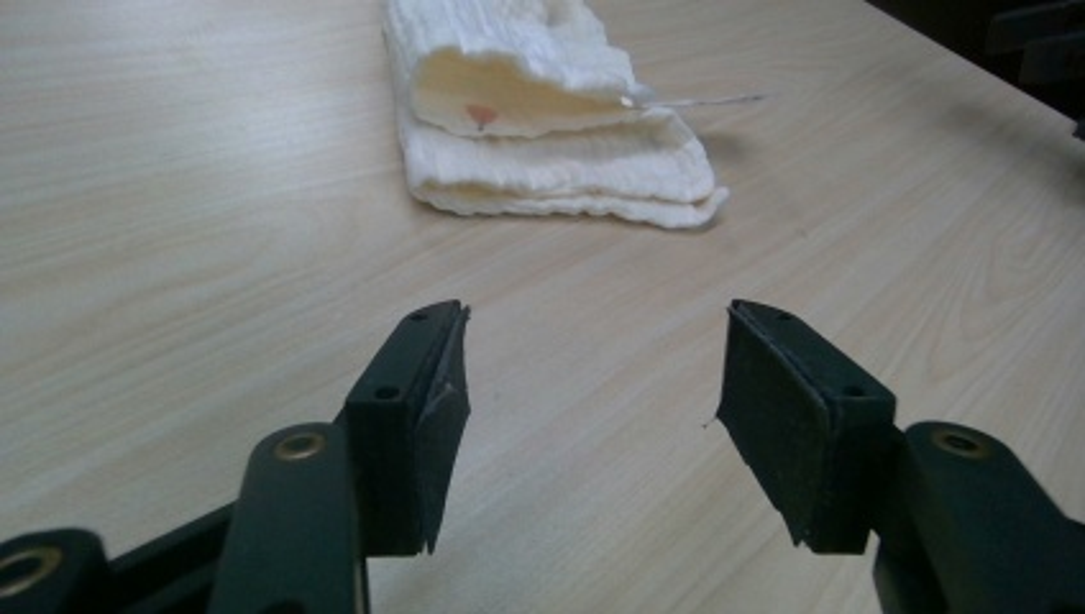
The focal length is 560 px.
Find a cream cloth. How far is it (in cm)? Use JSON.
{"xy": [525, 141], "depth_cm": 24.3}
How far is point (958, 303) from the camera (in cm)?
25.4
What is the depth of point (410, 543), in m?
0.07
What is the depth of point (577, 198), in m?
0.23
